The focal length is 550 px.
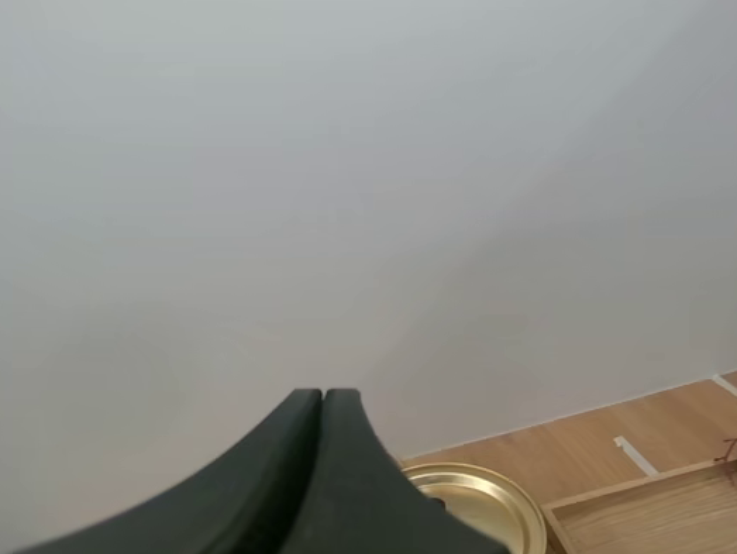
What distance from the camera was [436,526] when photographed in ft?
0.206

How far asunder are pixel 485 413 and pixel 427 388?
0.081m

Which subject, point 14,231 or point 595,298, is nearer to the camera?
point 14,231

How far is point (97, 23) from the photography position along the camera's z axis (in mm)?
463

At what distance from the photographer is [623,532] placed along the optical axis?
472 millimetres

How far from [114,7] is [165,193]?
160 mm

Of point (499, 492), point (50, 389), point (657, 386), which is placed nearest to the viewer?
point (499, 492)

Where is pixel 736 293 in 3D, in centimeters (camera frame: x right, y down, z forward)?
(43.8, 2.0, 63.5)

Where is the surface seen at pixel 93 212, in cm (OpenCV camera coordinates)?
(-25.6, -6.0, 51.5)

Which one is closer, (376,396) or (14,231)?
(14,231)

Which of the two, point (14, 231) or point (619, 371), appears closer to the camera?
point (14, 231)

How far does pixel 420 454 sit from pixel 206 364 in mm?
268

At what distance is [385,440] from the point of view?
63.3cm

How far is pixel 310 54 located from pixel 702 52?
1.299 ft

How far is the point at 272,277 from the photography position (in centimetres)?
55.7

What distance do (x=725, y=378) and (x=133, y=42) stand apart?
74.3 cm

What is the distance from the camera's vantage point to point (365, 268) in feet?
1.860

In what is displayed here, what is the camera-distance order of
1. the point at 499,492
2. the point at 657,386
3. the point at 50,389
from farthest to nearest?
the point at 657,386 → the point at 50,389 → the point at 499,492

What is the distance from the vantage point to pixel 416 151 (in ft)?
1.757

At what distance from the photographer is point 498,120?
53.7 cm

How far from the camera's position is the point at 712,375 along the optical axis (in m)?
0.667

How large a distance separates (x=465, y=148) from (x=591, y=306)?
236 millimetres

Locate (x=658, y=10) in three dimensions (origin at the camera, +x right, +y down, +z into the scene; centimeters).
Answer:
(28.4, -26.1, 52.4)
